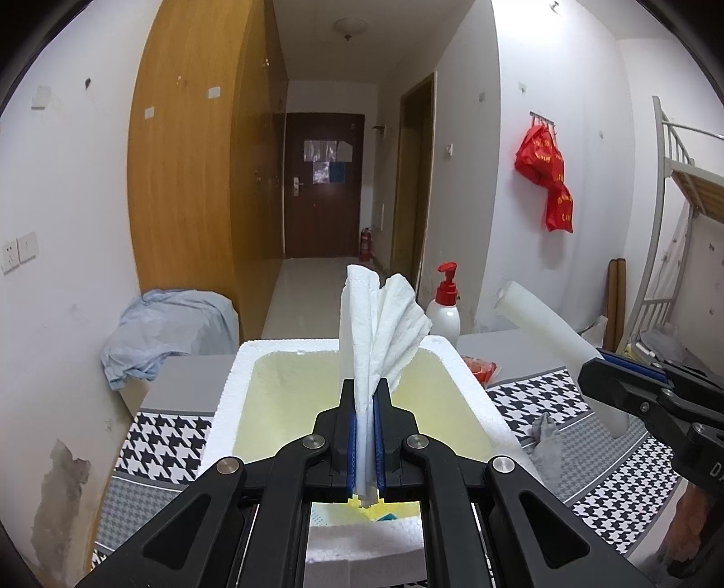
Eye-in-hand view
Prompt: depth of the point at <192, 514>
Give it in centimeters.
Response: It's about 4.7 centimeters away.

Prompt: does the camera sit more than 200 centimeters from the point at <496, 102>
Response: No.

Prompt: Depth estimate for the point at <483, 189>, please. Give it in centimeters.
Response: About 129.3 centimeters from the camera.

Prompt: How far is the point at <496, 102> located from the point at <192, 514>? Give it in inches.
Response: 65.2 inches

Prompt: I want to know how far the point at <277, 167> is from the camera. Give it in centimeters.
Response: About 272.1 centimeters.

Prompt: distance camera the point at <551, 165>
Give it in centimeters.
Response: Estimated at 102.2 centimeters.

